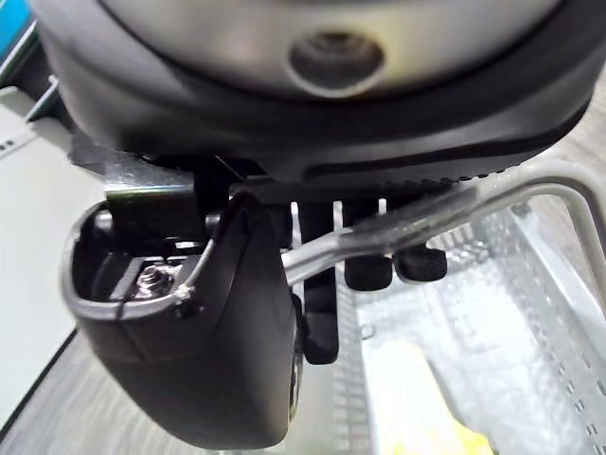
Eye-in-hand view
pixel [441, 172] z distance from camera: 6.5cm
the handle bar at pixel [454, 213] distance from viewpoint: 9.9cm
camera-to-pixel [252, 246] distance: 6.3cm
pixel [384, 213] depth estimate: 10.4cm
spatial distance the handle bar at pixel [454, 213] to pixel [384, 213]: 2.3cm
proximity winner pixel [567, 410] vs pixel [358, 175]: pixel [358, 175]
